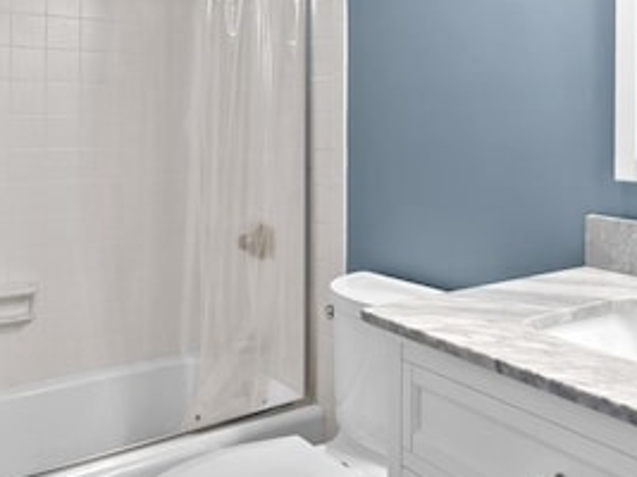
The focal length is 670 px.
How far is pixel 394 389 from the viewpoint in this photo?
108 centimetres

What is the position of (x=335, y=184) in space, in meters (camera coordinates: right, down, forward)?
(0.05, -0.18, 2.16)

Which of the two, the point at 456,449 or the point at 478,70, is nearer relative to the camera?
the point at 456,449

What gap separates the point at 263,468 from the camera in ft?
5.32

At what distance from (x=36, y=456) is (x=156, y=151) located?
1132 millimetres

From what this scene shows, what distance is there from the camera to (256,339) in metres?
2.25

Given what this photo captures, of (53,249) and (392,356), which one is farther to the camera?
(53,249)

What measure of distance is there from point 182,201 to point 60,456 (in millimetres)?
972

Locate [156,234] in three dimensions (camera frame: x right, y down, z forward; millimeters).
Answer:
(-637, -29, 2674)

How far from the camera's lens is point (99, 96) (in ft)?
8.08

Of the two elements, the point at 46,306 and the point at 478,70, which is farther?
the point at 46,306

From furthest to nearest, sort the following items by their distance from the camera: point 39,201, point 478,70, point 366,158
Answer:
1. point 39,201
2. point 366,158
3. point 478,70

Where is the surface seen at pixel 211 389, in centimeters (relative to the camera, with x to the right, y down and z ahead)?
(-34, 47, 226)

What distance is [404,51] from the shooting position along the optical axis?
1.83 meters

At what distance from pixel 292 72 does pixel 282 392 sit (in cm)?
105

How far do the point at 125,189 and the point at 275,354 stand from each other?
2.87 feet

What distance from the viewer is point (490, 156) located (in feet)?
5.28

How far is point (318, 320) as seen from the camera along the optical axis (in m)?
2.29

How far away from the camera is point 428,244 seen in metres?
1.83

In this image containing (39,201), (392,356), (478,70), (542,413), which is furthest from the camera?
(39,201)

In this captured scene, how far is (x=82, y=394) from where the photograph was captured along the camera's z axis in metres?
2.52

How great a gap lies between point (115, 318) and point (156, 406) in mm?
363

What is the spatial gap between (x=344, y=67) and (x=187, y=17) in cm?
83
